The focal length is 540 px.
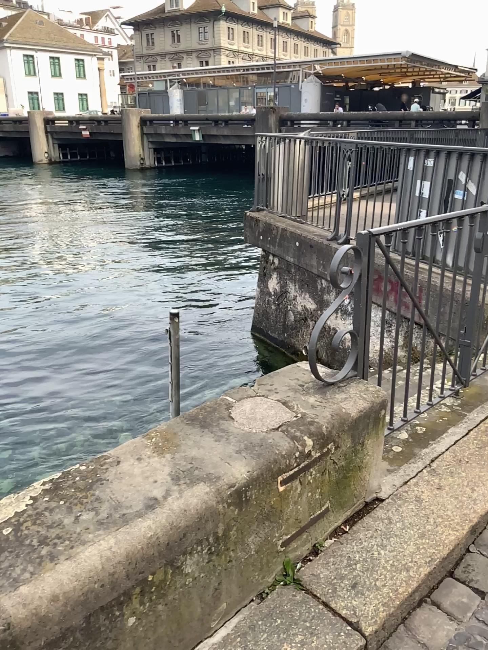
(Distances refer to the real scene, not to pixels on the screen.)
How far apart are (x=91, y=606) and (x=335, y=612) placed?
796 millimetres

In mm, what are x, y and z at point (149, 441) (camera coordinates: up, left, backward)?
(-390, 293, -1706)

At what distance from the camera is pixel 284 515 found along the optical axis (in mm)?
1769

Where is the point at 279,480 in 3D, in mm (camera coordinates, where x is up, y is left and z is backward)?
(-509, -115, -1701)

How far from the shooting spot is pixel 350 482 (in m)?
2.06

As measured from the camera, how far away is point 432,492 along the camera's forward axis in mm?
2195

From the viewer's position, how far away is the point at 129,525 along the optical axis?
4.47 feet

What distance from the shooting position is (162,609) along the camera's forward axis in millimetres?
1441

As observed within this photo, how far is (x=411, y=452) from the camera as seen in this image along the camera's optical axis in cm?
247

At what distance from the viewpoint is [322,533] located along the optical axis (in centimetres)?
196

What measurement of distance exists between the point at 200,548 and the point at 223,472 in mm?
214

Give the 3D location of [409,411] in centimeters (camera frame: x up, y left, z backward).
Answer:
(-48, -86, -279)

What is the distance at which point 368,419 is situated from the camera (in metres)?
2.03

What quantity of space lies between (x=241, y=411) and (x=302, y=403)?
231mm

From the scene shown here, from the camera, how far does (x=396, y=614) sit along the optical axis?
1.73 meters

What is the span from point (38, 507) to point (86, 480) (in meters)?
0.15

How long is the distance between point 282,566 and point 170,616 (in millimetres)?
457
